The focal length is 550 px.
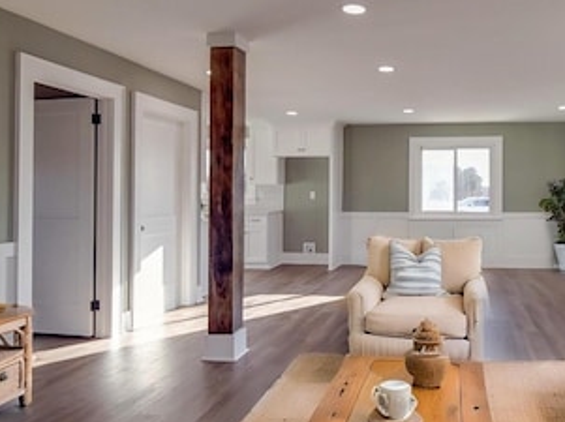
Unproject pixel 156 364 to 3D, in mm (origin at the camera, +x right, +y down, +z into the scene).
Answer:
(-850, 1101, 4320)

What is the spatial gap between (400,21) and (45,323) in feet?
13.0

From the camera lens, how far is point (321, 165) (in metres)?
9.29

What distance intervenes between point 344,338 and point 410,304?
1131 mm

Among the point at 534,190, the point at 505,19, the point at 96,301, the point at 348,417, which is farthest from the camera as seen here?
the point at 534,190

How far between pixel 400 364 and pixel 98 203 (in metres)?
3.24

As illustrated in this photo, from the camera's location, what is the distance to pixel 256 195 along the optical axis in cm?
940

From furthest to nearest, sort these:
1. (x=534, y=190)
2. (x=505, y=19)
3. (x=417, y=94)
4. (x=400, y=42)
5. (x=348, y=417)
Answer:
(x=534, y=190) → (x=417, y=94) → (x=400, y=42) → (x=505, y=19) → (x=348, y=417)

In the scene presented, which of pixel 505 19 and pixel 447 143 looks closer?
pixel 505 19

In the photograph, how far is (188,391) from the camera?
3.76 metres

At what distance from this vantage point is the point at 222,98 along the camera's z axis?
4164 millimetres

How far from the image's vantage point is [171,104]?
589 cm

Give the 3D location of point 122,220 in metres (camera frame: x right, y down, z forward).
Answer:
(-1.32, 0.07, 5.26)

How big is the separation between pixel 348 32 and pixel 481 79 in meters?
2.00

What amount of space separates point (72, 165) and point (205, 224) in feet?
6.24

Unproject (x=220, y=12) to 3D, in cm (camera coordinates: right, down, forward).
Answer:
(-37, -128, 367)

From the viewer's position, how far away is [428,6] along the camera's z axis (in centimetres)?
323

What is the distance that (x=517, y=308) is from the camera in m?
5.58

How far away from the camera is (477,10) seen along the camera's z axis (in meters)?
3.25

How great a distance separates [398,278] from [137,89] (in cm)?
297

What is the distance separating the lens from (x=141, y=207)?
545 cm

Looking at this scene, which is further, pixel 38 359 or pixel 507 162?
pixel 507 162

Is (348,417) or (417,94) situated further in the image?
(417,94)
